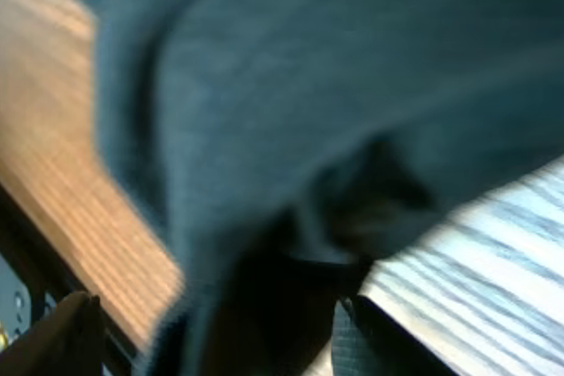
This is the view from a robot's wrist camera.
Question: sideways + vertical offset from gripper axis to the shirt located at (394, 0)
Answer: 3.8 centimetres right and 4.4 centimetres up.

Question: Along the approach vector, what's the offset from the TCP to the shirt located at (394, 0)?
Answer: 4.8 centimetres.

